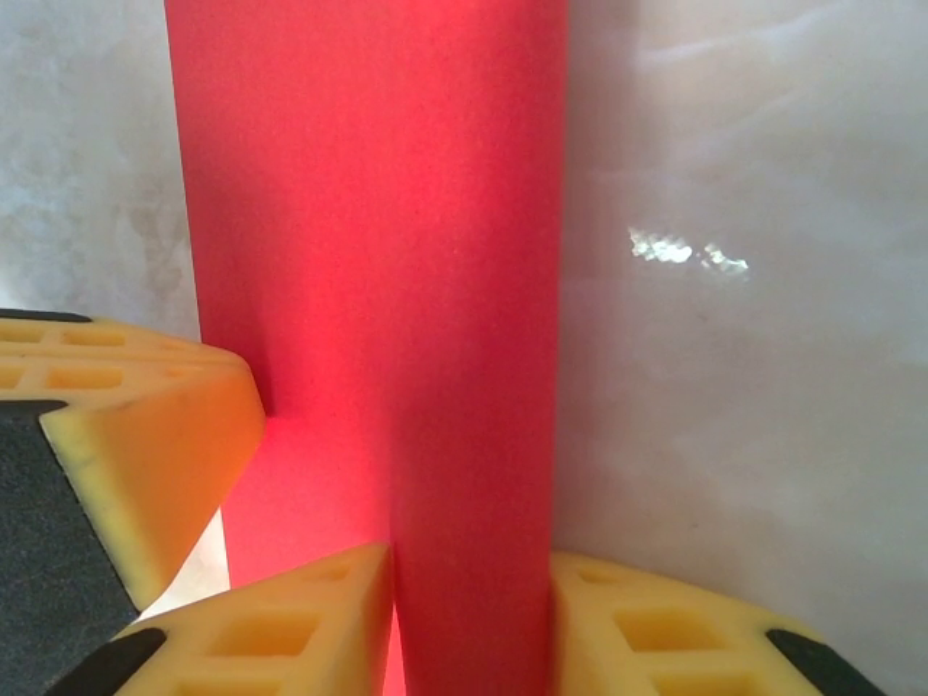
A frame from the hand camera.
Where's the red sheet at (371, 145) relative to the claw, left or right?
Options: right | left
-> left
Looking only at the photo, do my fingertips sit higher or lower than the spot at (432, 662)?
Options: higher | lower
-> higher
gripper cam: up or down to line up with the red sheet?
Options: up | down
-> up
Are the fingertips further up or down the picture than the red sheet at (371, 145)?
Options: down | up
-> down
